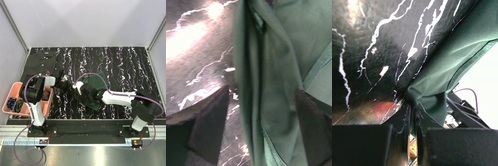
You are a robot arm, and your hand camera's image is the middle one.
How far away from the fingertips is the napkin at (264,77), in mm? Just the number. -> 30
